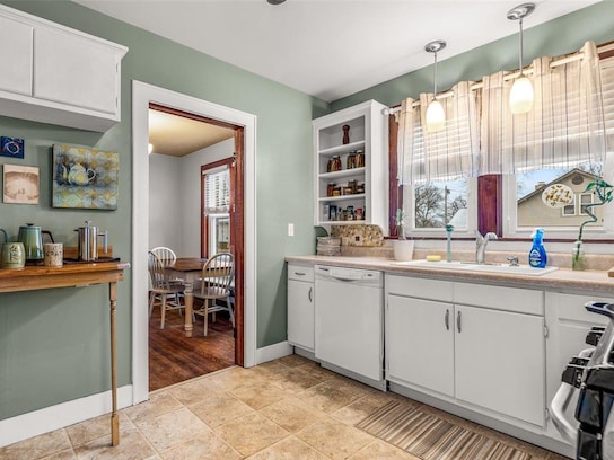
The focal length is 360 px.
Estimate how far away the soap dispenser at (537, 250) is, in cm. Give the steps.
Edges: (538, 228), (537, 268)
Physical size ≈ 25.5 cm
Apparent size = √((538 - 537)² + (268 - 228)²) = 40 px
Depth = focal length · physical size / apparent size = 360 · 25.5 / 40 = 229.5 cm
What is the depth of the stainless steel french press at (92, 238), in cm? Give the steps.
Edges: (87, 220), (87, 262)
Physical size ≈ 23.7 cm
Apparent size = 262 - 220 = 42 px
Depth = focal length · physical size / apparent size = 360 · 23.7 / 42 = 203.1 cm
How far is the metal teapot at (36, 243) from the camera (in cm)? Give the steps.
Edges: (33, 224), (33, 262)
Physical size ≈ 20.4 cm
Apparent size = 262 - 224 = 38 px
Depth = focal length · physical size / apparent size = 360 · 20.4 / 38 = 193.3 cm
